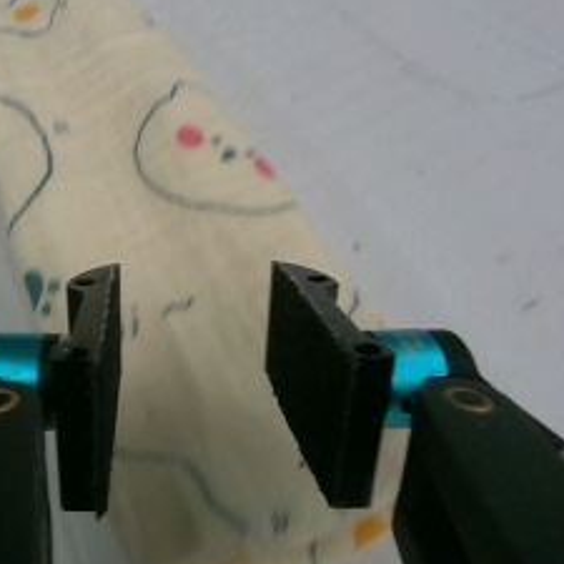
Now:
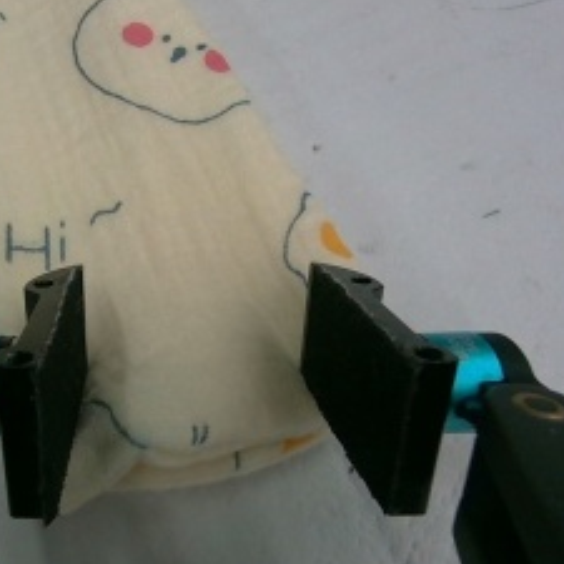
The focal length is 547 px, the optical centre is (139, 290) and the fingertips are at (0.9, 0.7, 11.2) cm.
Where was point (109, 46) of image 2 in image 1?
[166, 148]
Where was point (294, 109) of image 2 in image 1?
[333, 208]
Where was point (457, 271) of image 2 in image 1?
[503, 366]
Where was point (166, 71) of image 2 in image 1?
[218, 170]
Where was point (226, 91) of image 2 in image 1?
[270, 195]
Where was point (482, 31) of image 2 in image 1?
[503, 121]
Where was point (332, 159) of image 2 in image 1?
[373, 256]
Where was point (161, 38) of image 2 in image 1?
[212, 140]
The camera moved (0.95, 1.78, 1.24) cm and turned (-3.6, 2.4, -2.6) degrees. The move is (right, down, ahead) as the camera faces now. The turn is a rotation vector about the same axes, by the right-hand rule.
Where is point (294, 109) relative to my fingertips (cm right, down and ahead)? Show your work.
In image 1: (333, 208)
Lens distortion: small
Without the rotation = (333, 208) rotated by (3.6, -2.4, 2.6) degrees = (314, 182)
Shift in y = 182 - 109 = 73 px
Pixels from centre = 182 - 290 = -108 px
Depth = (focal length · move down - pixels from centre · move ahead) / shift = (547 · 1.78 - (-108) · 1.24) / 73 = (973.66 - (-133.92)) / 73 = 1107.58 / 73 = 15.2 cm
Right of the camera = (x - centre x) · depth / focal length = (294 - 139) · 15.2 / 547 = 4.3 cm
Down from the camera = (y - centre y) · depth / focal length = (109 - 290) · 15.2 / 547 = -5.0 cm
From the fingertips = (right, down, depth) - fingertips = (4.3, -5.0, 15.2) - (0.9, 0.7, 11.2) = (3.4, -5.7, 4.0) cm
Between the fingers? no
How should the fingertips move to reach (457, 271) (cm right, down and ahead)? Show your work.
In image 1: (503, 366)
Lens distortion: small
Without the rotation = (503, 366) rotated by (3.6, -2.4, 2.6) degrees = (465, 345)
Shift in y = 345 - 271 = 74 px
Pixels from centre = 345 - 290 = 55 px
Depth = (focal length · move down - pixels from centre · move ahead) / shift = (547 · 1.78 - 55 · 1.24) / 74 = (973.66 - 68.2) / 74 = 905.46 / 74 = 12.2 cm
Right of the camera = (x - centre x) · depth / focal length = (457 - 139) · 12.2 / 547 = 7.1 cm
Down from the camera = (y - centre y) · depth / focal length = (271 - 290) · 12.2 / 547 = -0.4 cm
From the fingertips = (right, down, depth) - fingertips = (7.1, -0.4, 12.2) - (0.9, 0.7, 11.2) = (6.2, -1.1, 1.0) cm
Between the fingers? no
